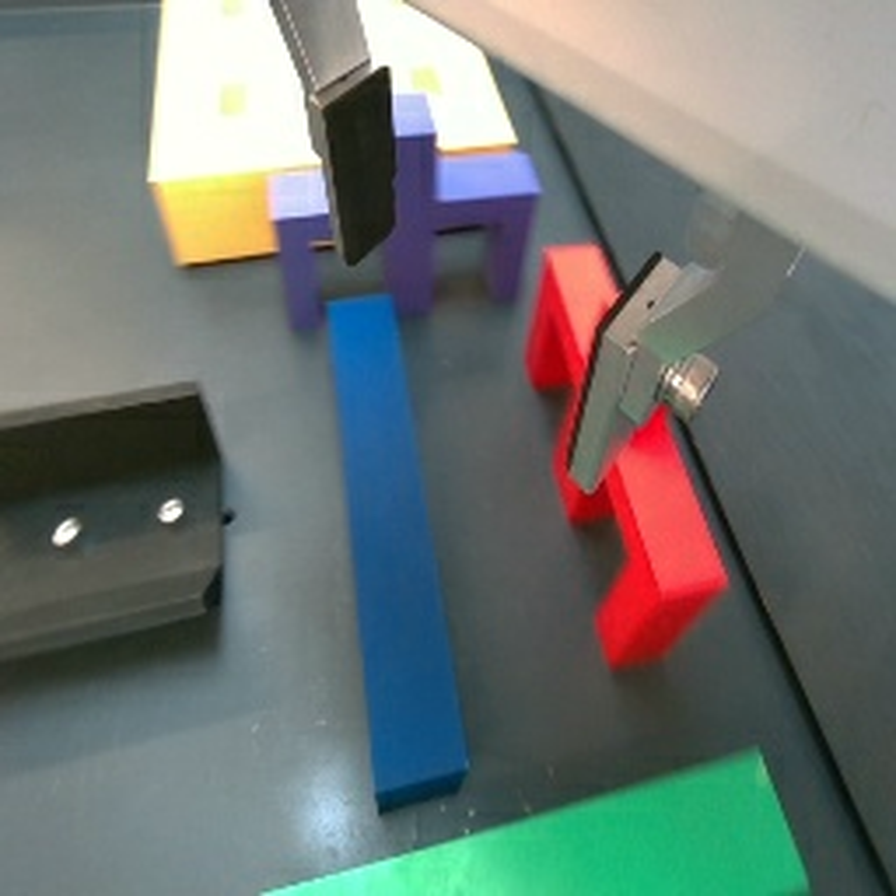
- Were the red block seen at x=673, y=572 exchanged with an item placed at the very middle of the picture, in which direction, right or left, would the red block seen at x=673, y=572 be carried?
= left
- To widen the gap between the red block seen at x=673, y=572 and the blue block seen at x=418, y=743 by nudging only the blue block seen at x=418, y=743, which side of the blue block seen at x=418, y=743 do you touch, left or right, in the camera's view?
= right
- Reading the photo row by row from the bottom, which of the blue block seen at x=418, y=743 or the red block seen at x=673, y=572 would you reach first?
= the blue block
